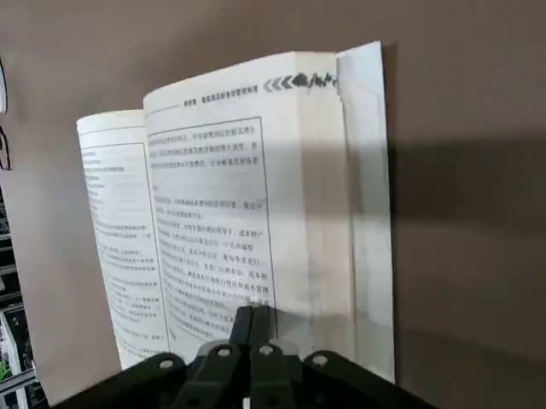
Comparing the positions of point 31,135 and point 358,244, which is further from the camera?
point 31,135

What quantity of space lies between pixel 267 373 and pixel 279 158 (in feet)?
0.272

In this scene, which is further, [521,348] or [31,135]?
[31,135]

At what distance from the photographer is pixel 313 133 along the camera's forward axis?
13.6cm

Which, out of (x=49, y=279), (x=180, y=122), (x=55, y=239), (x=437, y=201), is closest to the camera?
(x=437, y=201)

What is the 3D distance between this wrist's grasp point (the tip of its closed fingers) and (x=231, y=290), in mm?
23

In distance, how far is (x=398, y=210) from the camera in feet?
0.441

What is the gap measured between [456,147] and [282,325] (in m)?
0.104

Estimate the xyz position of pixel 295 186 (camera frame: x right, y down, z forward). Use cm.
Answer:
(0.9, -0.8, 14.0)

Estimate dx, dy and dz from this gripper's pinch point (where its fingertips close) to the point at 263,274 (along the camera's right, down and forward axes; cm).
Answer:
(0.3, -2.2, 0.1)

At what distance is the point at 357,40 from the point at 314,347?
0.438 ft

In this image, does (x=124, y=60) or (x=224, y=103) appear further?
(x=124, y=60)

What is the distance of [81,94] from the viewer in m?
0.384

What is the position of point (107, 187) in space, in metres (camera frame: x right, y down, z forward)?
(-0.130, -0.014, 0.256)

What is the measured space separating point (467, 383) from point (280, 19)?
17.9 centimetres

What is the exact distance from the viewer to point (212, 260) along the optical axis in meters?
0.176

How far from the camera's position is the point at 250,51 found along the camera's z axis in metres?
0.180

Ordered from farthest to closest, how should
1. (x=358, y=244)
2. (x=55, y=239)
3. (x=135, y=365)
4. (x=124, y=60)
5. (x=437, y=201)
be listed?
(x=55, y=239) → (x=124, y=60) → (x=358, y=244) → (x=437, y=201) → (x=135, y=365)

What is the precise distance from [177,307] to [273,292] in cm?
8.6

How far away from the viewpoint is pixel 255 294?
161 mm

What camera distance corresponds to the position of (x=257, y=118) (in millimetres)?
144

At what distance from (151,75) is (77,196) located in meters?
0.284

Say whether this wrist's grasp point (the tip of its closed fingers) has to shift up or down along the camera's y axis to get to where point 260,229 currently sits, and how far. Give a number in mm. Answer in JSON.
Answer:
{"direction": "up", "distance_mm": 44}

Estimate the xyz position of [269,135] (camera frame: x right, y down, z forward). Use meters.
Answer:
(-0.002, -0.030, 0.142)

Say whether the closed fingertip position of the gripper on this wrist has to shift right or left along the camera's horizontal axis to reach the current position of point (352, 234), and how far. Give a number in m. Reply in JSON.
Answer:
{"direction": "right", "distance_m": 0.043}

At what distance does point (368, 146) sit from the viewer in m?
0.136

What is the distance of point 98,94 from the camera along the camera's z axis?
34.5 cm
